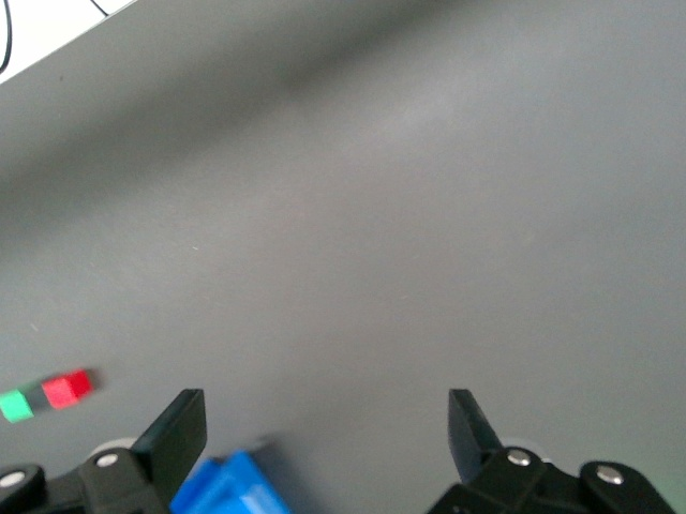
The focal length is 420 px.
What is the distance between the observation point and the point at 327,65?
0.534 metres

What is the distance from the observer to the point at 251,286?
22.64 inches

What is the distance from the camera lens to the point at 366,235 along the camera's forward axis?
0.563m

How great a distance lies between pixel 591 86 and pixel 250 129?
44.7 cm

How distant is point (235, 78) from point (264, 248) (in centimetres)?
22.6

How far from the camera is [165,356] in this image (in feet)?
1.938

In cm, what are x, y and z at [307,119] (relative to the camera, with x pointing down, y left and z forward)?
(-18.3, 5.1, 54.4)

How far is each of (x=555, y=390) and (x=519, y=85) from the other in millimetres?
424

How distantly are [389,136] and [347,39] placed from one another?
5.29 inches

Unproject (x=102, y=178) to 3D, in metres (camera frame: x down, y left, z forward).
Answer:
(-0.109, 0.330, 0.558)

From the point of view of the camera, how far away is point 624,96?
0.533 metres

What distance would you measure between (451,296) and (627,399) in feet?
0.982

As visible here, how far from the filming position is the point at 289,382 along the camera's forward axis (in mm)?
593

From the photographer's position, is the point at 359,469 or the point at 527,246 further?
the point at 359,469

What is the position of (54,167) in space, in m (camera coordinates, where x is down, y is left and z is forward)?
(-0.124, 0.395, 0.557)

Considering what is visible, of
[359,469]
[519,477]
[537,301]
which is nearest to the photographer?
[519,477]

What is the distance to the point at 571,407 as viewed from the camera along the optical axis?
592 millimetres

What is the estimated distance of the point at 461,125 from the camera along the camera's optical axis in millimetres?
542

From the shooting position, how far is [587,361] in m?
0.582

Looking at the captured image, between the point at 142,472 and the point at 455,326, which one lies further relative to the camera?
the point at 455,326

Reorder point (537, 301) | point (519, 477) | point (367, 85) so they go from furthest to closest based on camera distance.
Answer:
point (537, 301) > point (367, 85) > point (519, 477)

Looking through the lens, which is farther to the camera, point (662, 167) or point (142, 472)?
point (662, 167)

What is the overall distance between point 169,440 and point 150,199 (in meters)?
0.505
